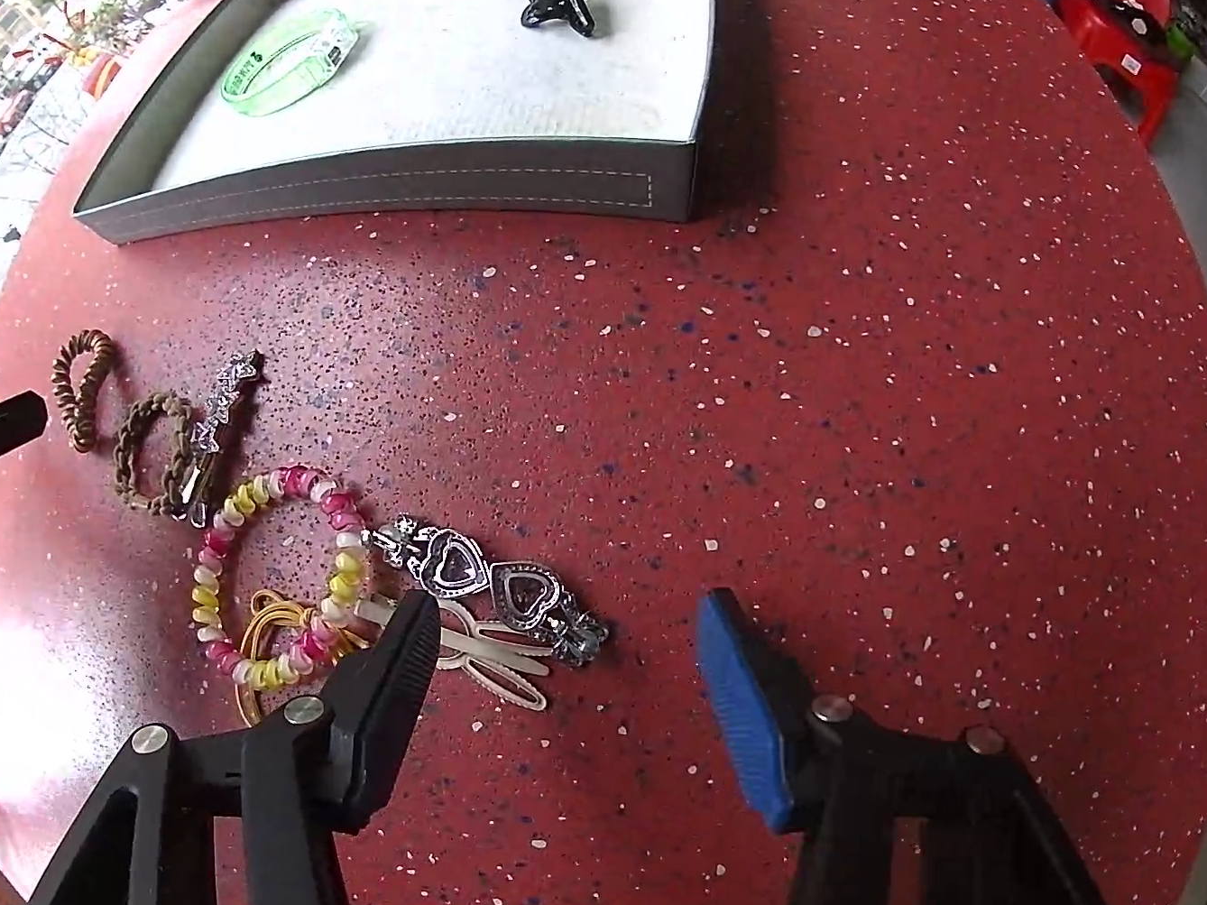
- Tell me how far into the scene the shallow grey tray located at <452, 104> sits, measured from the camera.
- 18.1 centimetres
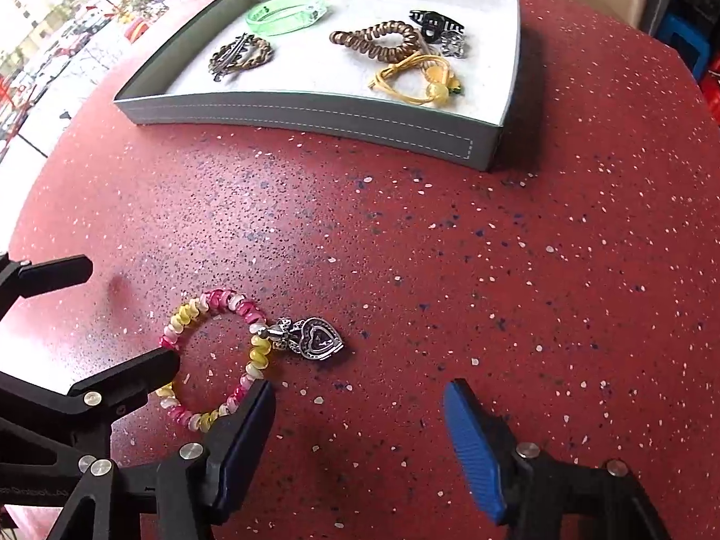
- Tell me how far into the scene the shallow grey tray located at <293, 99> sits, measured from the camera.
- 14.7 centimetres
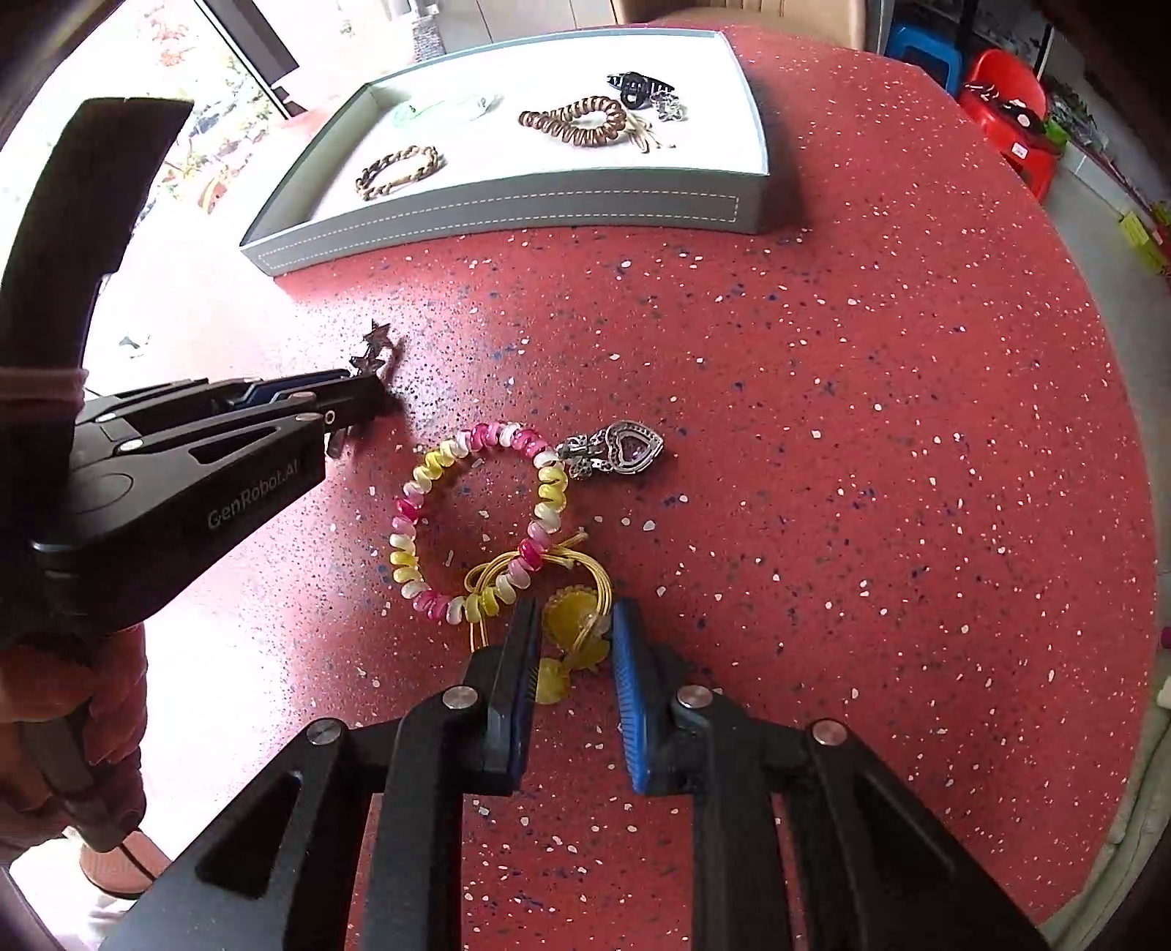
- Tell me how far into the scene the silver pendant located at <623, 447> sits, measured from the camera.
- 14.9 centimetres
